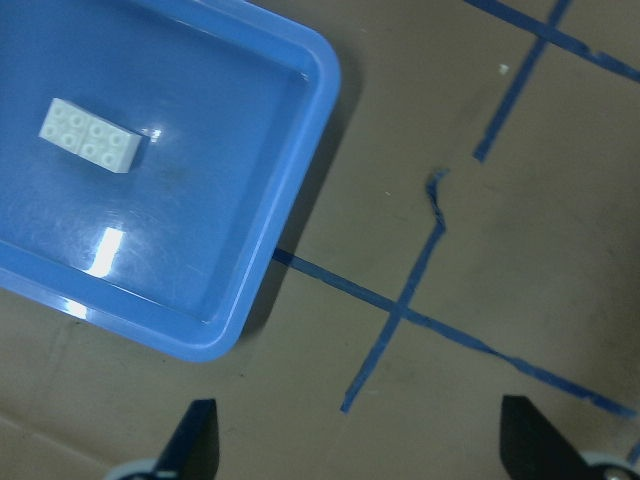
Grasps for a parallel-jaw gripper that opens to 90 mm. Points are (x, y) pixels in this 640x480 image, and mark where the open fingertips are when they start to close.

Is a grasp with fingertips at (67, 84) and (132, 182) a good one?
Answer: Yes

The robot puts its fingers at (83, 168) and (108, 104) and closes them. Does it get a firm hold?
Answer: Yes

